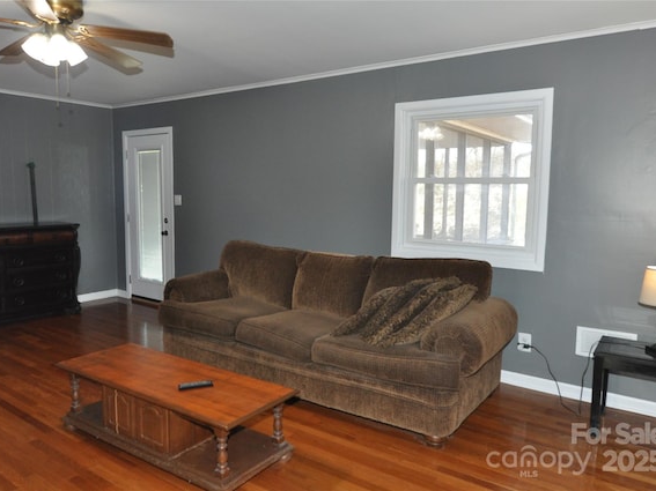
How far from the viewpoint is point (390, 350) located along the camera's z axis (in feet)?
9.16

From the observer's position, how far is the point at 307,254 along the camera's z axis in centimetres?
398

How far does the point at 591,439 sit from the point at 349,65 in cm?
311

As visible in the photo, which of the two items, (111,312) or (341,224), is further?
(111,312)

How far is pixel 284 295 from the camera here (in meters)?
3.93

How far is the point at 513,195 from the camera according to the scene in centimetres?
365

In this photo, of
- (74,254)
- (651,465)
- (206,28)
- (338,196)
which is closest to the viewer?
(651,465)

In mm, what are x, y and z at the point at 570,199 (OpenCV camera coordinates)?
(1596, -304, 3351)

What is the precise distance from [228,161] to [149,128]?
127 cm

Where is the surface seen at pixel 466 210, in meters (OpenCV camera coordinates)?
(1.06, -0.26, 3.87)

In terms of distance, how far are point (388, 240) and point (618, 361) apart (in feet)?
6.13

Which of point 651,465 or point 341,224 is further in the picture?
point 341,224

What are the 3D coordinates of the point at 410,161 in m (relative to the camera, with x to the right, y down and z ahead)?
(0.65, -0.67, 4.03)

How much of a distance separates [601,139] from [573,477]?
6.65 feet

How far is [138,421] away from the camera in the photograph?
253 centimetres

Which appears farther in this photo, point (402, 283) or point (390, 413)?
point (402, 283)

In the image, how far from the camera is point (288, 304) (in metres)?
3.90

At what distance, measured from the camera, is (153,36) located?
248cm

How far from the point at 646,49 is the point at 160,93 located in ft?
14.1

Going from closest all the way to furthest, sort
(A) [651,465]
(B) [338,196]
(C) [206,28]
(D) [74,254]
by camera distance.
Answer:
(A) [651,465] < (C) [206,28] < (B) [338,196] < (D) [74,254]

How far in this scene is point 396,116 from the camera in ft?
13.2

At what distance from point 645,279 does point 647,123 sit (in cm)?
96

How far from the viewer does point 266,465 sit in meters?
2.44
